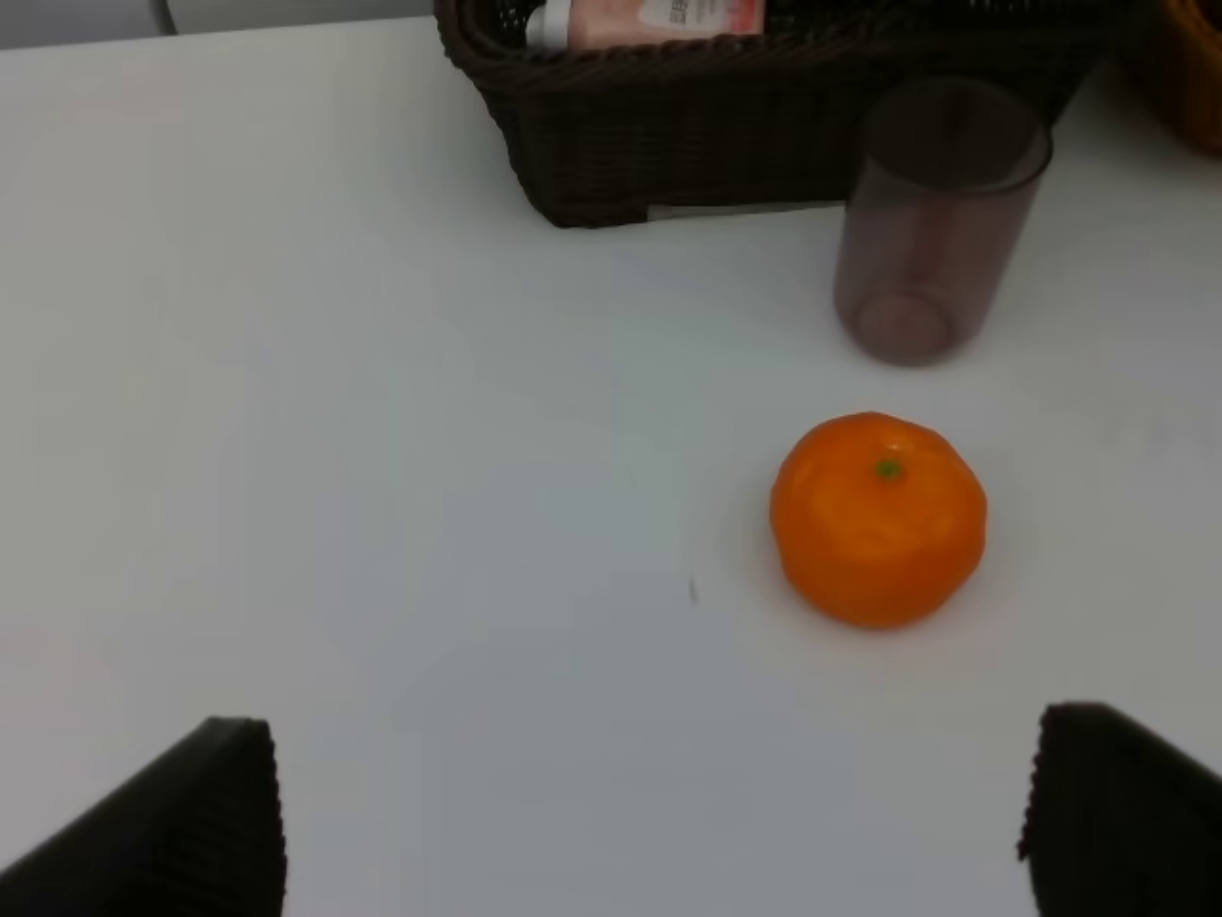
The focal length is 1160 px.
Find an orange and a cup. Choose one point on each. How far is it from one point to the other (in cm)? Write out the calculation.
Orange: at (879, 518), depth: about 39.2 cm
Cup: at (936, 218), depth: about 42.9 cm
Offset in the image plane: about 11.2 cm
Depth offset = 42.9 - 39.2 = 3.7 cm
Straight-line distance = sqrt(offset in the image plane^2 + depth offset^2) = sqrt(11.2^2 + 3.7^2) = 11.8 cm
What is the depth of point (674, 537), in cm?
45.0
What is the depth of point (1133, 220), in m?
0.547
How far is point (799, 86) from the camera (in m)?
0.492
